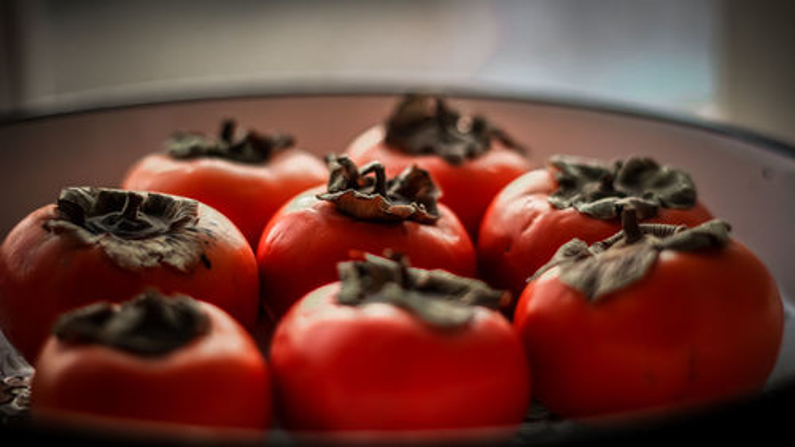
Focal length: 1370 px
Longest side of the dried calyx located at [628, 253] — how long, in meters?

0.060 meters

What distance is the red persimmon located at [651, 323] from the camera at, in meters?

0.381 meters

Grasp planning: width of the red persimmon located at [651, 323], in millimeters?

74 millimeters

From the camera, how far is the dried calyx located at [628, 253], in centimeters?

40.0 centimeters

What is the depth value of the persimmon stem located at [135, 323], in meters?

0.359 meters

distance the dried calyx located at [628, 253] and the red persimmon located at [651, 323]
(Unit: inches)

1.1 inches

